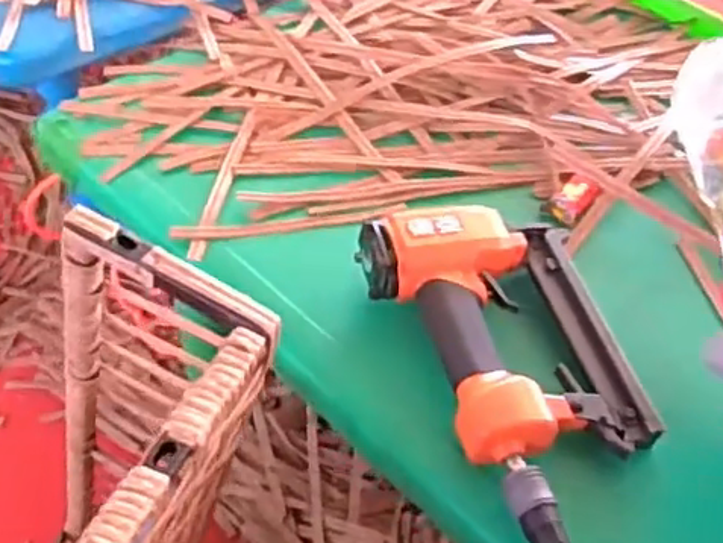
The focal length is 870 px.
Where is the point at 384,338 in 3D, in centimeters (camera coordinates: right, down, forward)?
(1.7, 4.9, 63.6)

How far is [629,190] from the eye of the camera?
2.408ft

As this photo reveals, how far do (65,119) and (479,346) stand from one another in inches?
16.85

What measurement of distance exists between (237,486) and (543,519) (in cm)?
59.5

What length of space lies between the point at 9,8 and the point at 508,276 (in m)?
0.551

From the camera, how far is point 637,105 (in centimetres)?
83.3

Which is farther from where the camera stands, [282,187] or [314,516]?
[314,516]

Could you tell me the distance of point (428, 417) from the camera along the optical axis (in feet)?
1.967

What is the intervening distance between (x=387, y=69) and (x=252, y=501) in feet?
1.738

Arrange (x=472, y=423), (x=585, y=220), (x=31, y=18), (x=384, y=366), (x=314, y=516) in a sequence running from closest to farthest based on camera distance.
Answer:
1. (x=472, y=423)
2. (x=384, y=366)
3. (x=585, y=220)
4. (x=31, y=18)
5. (x=314, y=516)

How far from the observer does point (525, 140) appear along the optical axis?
77.7 cm

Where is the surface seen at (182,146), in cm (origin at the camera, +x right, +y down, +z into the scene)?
(-15.6, -10.9, 76.7)

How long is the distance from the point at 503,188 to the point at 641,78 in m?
0.219

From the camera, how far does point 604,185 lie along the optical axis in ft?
2.430

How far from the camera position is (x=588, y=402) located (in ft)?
1.927

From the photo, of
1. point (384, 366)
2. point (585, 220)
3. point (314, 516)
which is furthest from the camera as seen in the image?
point (314, 516)

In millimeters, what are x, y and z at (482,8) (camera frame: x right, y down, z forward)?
(128, -277, 913)

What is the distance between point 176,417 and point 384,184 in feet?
1.199

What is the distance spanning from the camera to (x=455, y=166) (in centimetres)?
76.9

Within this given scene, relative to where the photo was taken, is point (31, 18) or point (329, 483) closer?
point (31, 18)

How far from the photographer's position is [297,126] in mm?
788

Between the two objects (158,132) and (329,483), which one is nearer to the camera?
(158,132)

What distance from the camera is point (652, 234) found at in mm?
717
